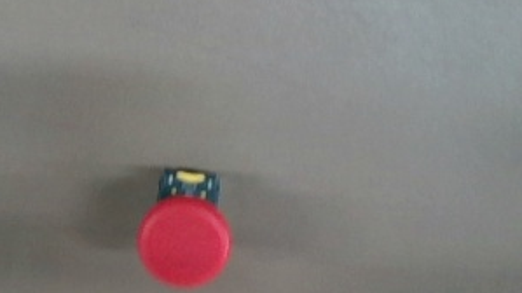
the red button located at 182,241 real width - 38 mm
